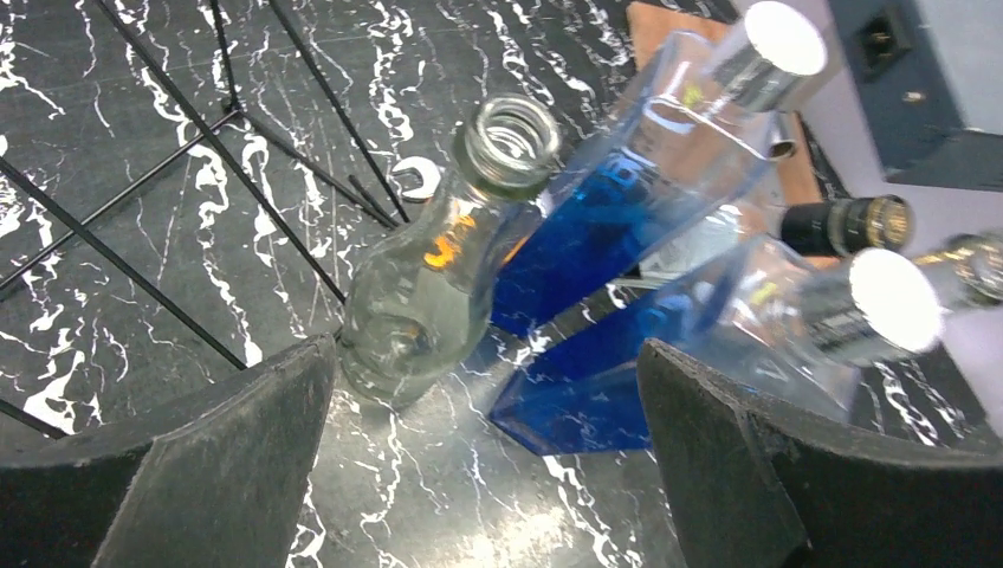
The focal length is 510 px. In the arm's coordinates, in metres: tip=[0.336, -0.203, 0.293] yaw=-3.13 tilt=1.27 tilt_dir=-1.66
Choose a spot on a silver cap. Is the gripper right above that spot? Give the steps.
Silver cap: at (872, 318)
Going straight down, the gripper lands at: (380, 439)
Offset right in the image ≈ 0.106 m
Offset up in the image ≈ 0.008 m
Image right, in the arm's axes = (cos(yaw), sin(yaw)) = (cos(-3.13), sin(-3.13)) = (-1.000, -0.012)
Image up, in the arm's axes = (-sin(yaw), cos(yaw)) = (0.012, -1.000)
Move = offset right × image right + offset up × image up = 0.106 × (-1.000, -0.012) + 0.008 × (0.012, -1.000) = (-0.106, -0.009) m
Goal = tip + move = (0.336, -0.203) + (-0.106, -0.009) = (0.230, -0.212) m
Distance to move = √((-0.106)² + (-0.009)²) = 0.106 m
Lined up (within 0.02 m)? 0.106 ≥ 0.02, so no
